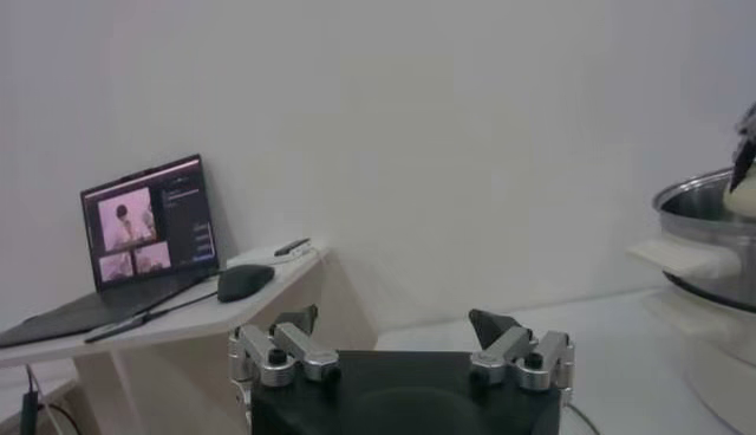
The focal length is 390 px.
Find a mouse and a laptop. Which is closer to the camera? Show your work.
Mouse: at (245, 278), depth ≈ 57.8 cm
Laptop: at (154, 254), depth ≈ 88.6 cm
Comparison: 57.8 < 88.6
Closer to the camera: mouse
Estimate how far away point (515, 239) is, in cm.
72.2
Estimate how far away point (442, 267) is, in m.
0.765
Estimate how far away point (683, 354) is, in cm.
50.3
